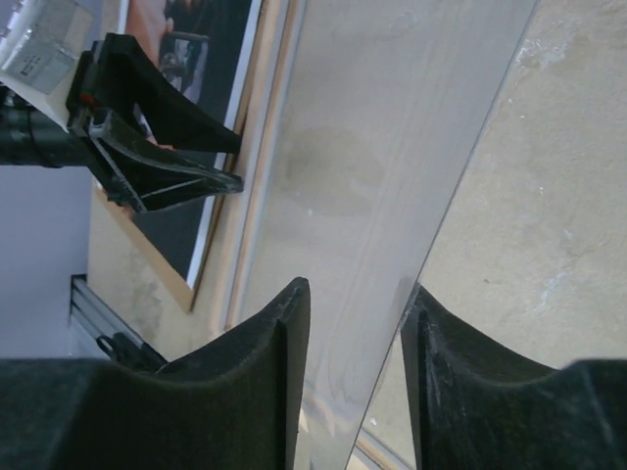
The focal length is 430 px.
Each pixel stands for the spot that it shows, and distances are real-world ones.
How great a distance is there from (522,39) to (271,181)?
0.224 meters

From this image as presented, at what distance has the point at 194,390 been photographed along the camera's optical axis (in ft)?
0.152

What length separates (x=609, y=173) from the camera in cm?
19.2

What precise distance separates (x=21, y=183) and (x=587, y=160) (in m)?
0.728

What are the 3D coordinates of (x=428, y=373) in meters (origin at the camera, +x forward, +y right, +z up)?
(0.086, 0.024, -0.029)

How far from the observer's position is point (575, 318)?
0.205 m

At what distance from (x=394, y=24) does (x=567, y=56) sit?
118mm

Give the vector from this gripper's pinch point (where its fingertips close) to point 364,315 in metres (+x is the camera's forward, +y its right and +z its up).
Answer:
(0.156, 0.023, -0.041)

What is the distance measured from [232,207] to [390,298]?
19.4cm

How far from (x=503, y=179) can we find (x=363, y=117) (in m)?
0.113

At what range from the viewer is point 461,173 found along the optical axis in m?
0.249

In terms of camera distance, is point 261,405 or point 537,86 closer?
point 261,405

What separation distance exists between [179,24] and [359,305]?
1.197 feet

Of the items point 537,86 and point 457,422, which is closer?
point 457,422

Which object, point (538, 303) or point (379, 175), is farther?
point (379, 175)

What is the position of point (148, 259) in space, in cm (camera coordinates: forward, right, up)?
(55.2, -20.3, -3.1)

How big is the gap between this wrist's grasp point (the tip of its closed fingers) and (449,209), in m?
0.131

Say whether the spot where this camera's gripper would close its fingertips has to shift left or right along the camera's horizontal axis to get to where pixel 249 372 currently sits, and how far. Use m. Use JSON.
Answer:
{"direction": "left", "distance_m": 0.025}

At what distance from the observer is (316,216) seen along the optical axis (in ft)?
1.110

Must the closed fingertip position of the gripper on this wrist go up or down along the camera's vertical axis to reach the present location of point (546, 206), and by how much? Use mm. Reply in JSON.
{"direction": "up", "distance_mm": 33}

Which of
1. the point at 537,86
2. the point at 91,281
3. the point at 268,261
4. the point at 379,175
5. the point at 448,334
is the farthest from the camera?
the point at 91,281

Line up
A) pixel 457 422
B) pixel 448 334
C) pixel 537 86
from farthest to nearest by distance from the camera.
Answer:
pixel 537 86 > pixel 448 334 > pixel 457 422

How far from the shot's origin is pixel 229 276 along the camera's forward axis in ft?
1.365

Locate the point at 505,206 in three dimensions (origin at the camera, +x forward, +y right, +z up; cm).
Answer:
(23.0, 10.8, 1.6)

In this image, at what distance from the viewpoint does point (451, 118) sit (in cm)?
25.3

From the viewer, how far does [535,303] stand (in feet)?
0.718

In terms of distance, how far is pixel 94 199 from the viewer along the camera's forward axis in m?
0.685
